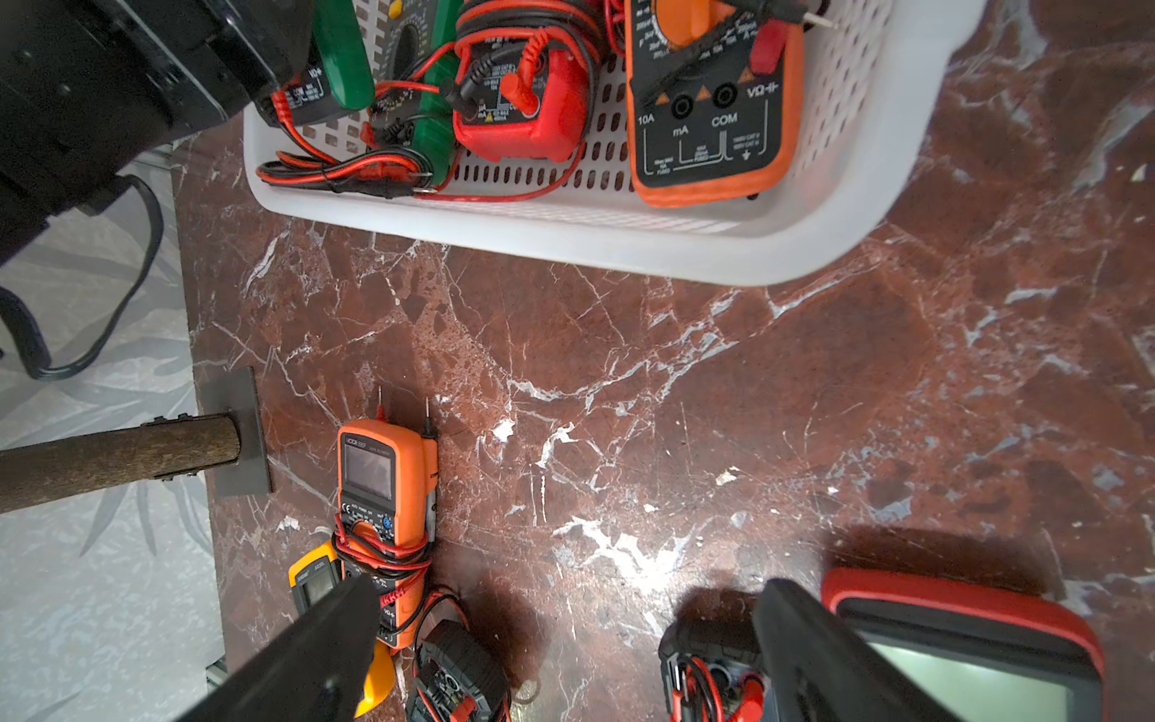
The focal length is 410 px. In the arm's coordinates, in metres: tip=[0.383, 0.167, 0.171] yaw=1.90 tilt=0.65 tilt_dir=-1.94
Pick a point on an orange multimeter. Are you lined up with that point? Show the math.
Orange multimeter: pixel (711, 64)
Going straight down, the gripper lands at: (705, 441)
Gap right in the image ≈ 0.007 m
Gap up in the image ≈ 0.171 m
Image right, in the arm's axes = (cos(yaw), sin(yaw)) = (cos(1.90), sin(1.90)) = (-0.323, 0.946)
Image up, in the arm's axes = (-sin(yaw), cos(yaw)) = (-0.946, -0.323)
Move = gap right × image right + gap up × image up = 0.007 × (-0.323, 0.946) + 0.171 × (-0.946, -0.323) = (-0.164, -0.049) m
New position = tip + move = (0.383, 0.167) + (-0.164, -0.049) = (0.219, 0.118) m
Length of the move = √((-0.164)² + (-0.049)²) = 0.171 m
Lined up (within 0.02 m)? 0.171 ≥ 0.02, so no
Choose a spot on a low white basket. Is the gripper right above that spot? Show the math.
Low white basket: pixel (876, 64)
Going straight down, the gripper lands at: (705, 441)
Gap right in the image ≈ 0.060 m
Gap up in the image ≈ 0.127 m
Image right, in the arm's axes = (cos(yaw), sin(yaw)) = (cos(1.90), sin(1.90)) = (-0.323, 0.946)
Image up, in the arm's axes = (-sin(yaw), cos(yaw)) = (-0.946, -0.323)
Move = gap right × image right + gap up × image up = 0.060 × (-0.323, 0.946) + 0.127 × (-0.946, -0.323) = (-0.140, 0.016) m
New position = tip + move = (0.383, 0.167) + (-0.140, 0.016) = (0.243, 0.183) m
Length of the move = √((-0.140)² + 0.016²) = 0.141 m
Lined up (within 0.02 m)? 0.141 ≥ 0.02, so no
